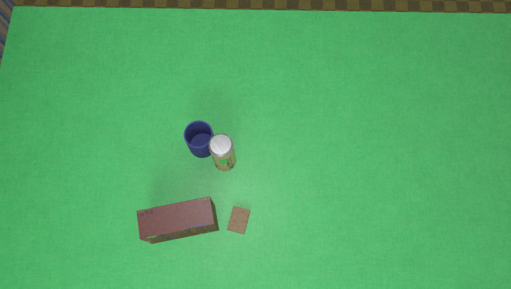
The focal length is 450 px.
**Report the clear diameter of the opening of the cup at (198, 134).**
6.0 cm

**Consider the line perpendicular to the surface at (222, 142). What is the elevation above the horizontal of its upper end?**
90 degrees

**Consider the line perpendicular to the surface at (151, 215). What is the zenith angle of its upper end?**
0 degrees

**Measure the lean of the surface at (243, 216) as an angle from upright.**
90 degrees

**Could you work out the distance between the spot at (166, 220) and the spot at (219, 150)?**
18.3 cm

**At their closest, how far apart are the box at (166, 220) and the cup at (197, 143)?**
11.9 cm

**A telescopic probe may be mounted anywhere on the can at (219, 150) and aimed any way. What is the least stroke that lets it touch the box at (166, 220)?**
8.3 cm

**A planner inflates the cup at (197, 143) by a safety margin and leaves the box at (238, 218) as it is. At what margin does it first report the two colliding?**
13.8 cm

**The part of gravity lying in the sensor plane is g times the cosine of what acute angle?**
72 degrees

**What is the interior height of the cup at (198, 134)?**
7.9 cm

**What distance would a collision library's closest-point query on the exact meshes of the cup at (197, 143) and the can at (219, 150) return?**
1.0 cm

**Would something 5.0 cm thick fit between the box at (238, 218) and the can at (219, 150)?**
yes

